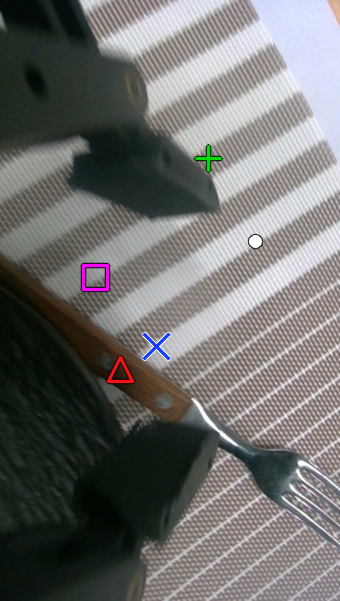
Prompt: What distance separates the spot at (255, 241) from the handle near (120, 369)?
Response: My estimate is 7.6 centimetres.

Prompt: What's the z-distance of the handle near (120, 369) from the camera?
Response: Close to 11.5 centimetres.

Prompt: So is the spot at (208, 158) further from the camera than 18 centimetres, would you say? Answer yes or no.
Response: no

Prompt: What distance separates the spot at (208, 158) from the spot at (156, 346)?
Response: About 8.1 centimetres, straight-line.

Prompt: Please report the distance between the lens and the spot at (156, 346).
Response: The spot at (156, 346) sits about 12.8 centimetres away.

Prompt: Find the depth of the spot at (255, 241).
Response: Depth: 13.1 centimetres.

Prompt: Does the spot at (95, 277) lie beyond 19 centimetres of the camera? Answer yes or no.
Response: no

